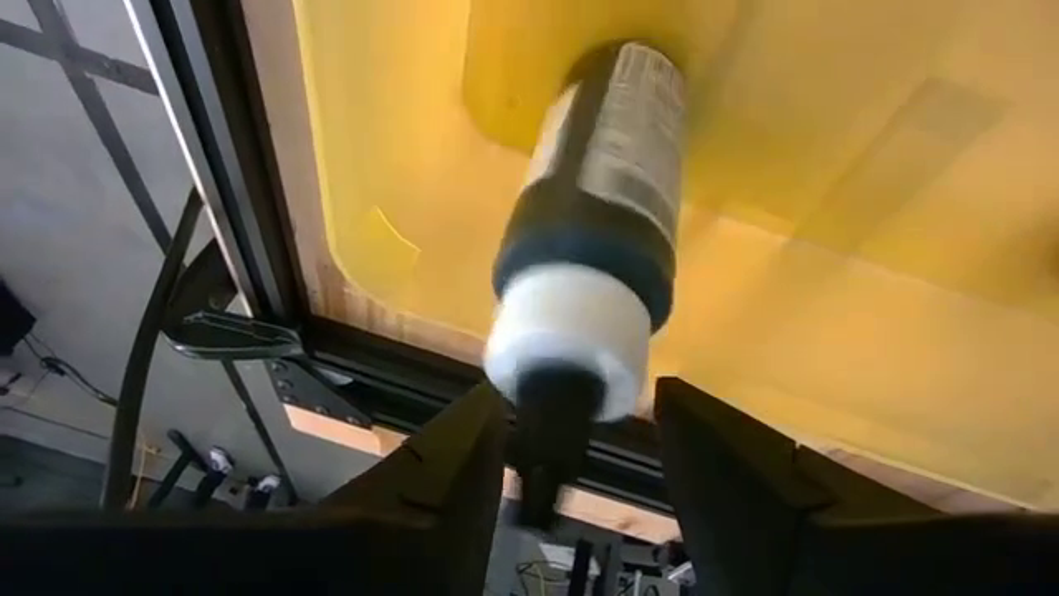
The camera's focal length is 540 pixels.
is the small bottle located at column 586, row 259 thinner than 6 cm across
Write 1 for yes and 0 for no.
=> 1
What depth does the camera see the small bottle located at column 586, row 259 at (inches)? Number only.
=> 3
